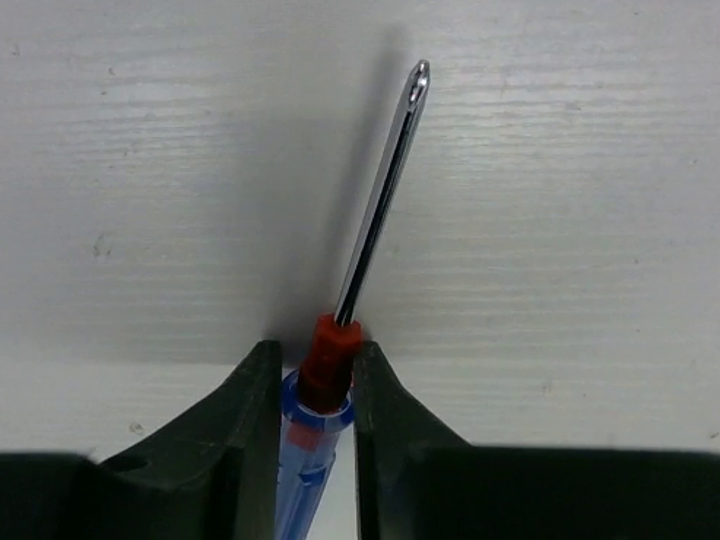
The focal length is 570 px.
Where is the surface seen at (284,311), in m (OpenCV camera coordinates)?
(-0.018, 0.010, 0.137)

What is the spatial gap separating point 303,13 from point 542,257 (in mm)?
74

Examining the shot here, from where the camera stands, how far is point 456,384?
0.155 metres

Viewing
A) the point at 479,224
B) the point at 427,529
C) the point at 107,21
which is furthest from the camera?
the point at 479,224

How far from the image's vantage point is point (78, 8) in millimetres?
97

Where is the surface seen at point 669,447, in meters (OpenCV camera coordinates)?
(0.096, 0.055, 0.177)

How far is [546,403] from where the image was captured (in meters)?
0.162

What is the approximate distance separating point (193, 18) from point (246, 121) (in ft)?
0.066

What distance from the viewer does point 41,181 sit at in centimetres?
11.4

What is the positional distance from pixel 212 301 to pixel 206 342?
0.043ft

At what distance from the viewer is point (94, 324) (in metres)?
0.135

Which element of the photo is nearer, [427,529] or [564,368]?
[427,529]

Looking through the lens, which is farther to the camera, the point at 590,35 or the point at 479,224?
the point at 479,224

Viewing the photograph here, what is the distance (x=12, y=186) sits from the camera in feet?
0.375

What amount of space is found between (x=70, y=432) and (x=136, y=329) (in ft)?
0.152

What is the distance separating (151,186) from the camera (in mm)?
116

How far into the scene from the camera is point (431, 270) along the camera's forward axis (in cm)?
13.3

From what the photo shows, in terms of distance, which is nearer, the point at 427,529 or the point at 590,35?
the point at 427,529

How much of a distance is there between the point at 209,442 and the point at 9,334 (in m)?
0.086

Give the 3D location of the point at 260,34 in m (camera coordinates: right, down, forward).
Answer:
(-0.018, -0.042, 0.102)

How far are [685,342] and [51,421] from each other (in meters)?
0.173

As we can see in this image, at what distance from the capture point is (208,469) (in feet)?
0.213

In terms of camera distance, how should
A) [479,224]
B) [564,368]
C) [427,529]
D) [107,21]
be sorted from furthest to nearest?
[564,368] > [479,224] > [107,21] > [427,529]
